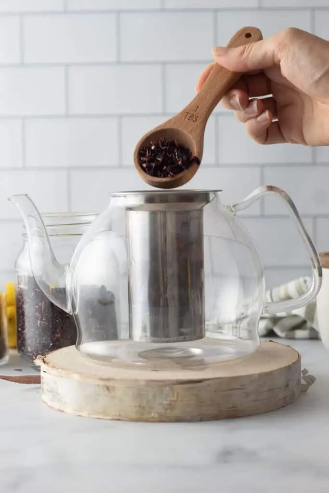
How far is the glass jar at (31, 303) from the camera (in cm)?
147.9
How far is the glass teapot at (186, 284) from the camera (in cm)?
137.8
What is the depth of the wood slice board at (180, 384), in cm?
127.2
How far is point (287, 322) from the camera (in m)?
1.67
